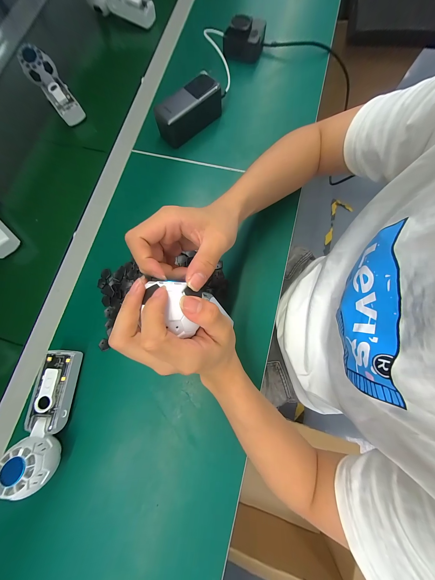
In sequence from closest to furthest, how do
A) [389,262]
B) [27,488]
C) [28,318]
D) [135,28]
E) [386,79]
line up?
[389,262], [27,488], [28,318], [135,28], [386,79]

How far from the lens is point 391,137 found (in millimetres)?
212

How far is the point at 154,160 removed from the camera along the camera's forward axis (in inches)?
15.92

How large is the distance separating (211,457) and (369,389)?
23.2 cm

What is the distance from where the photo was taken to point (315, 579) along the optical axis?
66.2 cm

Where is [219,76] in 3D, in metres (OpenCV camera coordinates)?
(0.004, -0.471, 0.431)

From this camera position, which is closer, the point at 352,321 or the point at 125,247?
the point at 352,321

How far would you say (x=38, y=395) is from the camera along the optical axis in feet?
0.905

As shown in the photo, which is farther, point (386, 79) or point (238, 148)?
point (386, 79)

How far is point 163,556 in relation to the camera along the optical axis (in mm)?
269

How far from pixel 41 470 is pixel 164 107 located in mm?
586

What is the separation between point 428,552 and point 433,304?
0.631ft

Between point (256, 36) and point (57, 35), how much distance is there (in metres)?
0.652

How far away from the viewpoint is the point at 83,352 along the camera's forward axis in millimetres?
315

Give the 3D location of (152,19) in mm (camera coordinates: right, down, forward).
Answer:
(-165, -683, 493)

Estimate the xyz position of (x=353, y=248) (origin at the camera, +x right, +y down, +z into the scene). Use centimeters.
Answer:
(20.4, -6.2, 29.4)

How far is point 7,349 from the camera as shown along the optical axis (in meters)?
0.358

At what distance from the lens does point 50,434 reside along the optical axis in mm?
270

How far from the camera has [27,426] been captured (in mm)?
272

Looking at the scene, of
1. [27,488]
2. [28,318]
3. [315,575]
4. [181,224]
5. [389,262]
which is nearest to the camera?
[181,224]

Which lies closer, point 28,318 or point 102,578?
point 102,578

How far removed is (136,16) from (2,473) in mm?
940

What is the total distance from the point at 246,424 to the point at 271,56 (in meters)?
0.720
